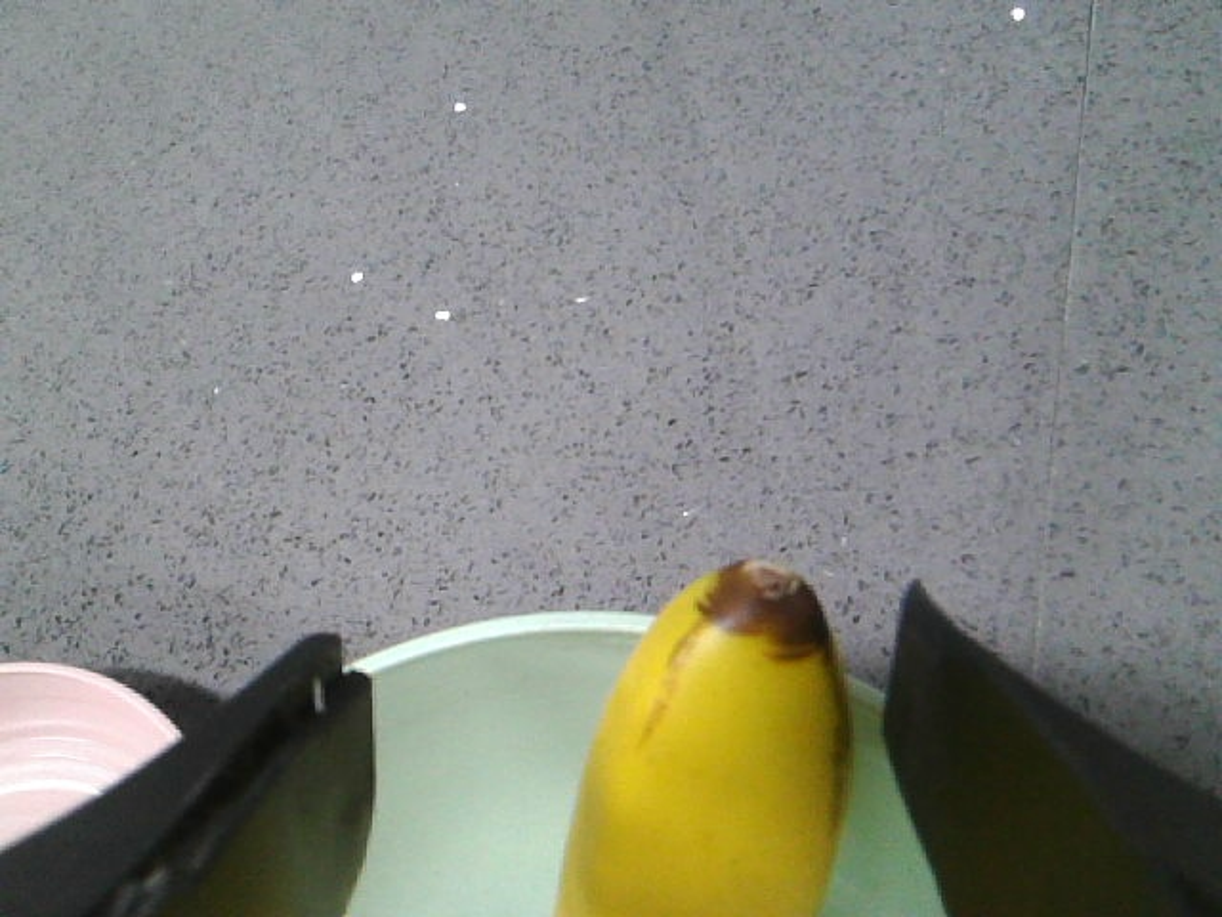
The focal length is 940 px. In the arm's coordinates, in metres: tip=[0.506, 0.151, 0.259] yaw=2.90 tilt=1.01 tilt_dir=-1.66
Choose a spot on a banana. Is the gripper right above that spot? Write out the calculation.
Banana: at (715, 782)
Spot straight below the gripper: (653, 730)
Gap right in the picture ~ 0.007 m
Gap up in the picture ~ -0.007 m
Picture right, in the arm's axes = (cos(yaw), sin(yaw)) = (cos(2.90), sin(2.90)) = (-0.971, 0.239)
Picture up, in the arm's axes = (-sin(yaw), cos(yaw)) = (-0.239, -0.971)
Move = gap right * picture right + gap up * picture up = 0.007 * (-0.971, 0.239) + (-0.007) * (-0.239, -0.971) = (-0.005, 0.008) m
Goal = tip + move = (0.506, 0.151) + (-0.005, 0.008) = (0.501, 0.159) m
Distance to move = sqrt((-0.005)**2 + 0.008**2) = 0.009 m
Lined up (within 0.02 m)? 0.009 < 0.02, so yes
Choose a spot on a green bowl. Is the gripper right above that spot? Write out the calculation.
Green bowl: at (489, 705)
Spot straight below the gripper: (653, 730)
Gap right in the picture ~ -0.046 m
Gap up in the picture ~ 0.027 m
Picture right, in the arm's axes = (cos(yaw), sin(yaw)) = (cos(2.90), sin(2.90)) = (-0.971, 0.239)
Picture up, in the arm's axes = (-sin(yaw), cos(yaw)) = (-0.239, -0.971)
Move = gap right * picture right + gap up * picture up = -0.046 * (-0.971, 0.239) + 0.027 * (-0.239, -0.971) = (0.038, -0.037) m
Goal = tip + move = (0.506, 0.151) + (0.038, -0.037) = (0.544, 0.114) m
Distance to move = sqrt(0.038**2 + (-0.037)**2) = 0.053 m
Lined up (within 0.02 m)? 0.053 >= 0.02, so no
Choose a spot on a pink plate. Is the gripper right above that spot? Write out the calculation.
Pink plate: at (79, 730)
Spot straight below the gripper: (653, 730)
Gap right in the picture ~ -0.190 m
Gap up in the picture ~ 0.051 m
Picture right, in the arm's axes = (cos(yaw), sin(yaw)) = (cos(2.90), sin(2.90)) = (-0.971, 0.239)
Picture up, in the arm's axes = (-sin(yaw), cos(yaw)) = (-0.239, -0.971)
Move = gap right * picture right + gap up * picture up = -0.190 * (-0.971, 0.239) + 0.051 * (-0.239, -0.971) = (0.172, -0.095) m
Goal = tip + move = (0.506, 0.151) + (0.172, -0.095) = (0.678, 0.056) m
Distance to move = sqrt(0.172**2 + (-0.095)**2) = 0.196 m
Lined up (within 0.02 m)? 0.196 >= 0.02, so no
